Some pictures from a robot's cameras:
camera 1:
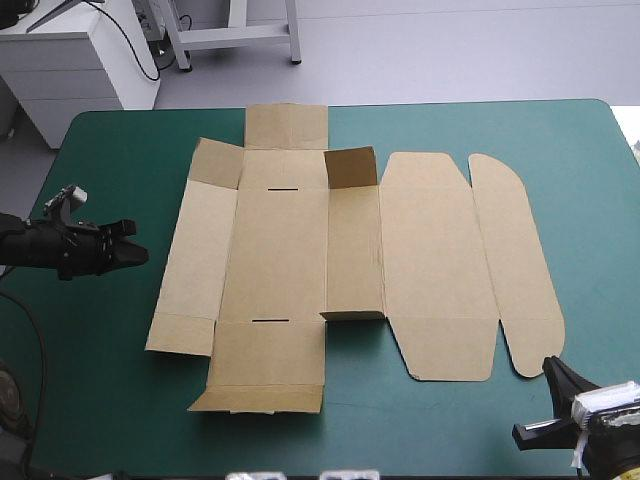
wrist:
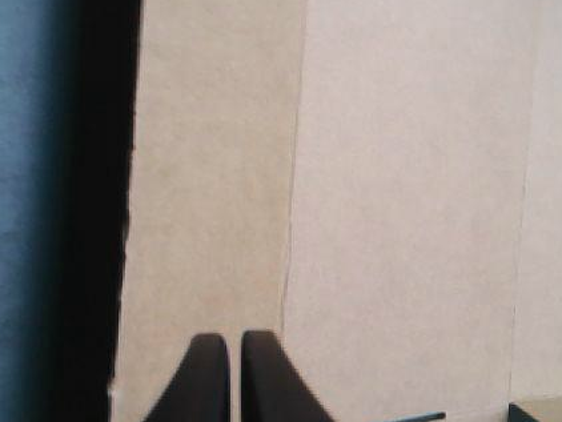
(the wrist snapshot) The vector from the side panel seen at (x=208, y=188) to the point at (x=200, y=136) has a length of 0.02 m.
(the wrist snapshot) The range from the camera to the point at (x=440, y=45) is 0.34 m.
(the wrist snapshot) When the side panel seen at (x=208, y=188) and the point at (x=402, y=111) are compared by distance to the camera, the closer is the side panel seen at (x=208, y=188).
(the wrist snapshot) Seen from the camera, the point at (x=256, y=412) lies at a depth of 0.09 m.
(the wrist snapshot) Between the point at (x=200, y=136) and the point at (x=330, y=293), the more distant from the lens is the point at (x=330, y=293).
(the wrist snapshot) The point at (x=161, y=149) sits 0.24 m from the camera.
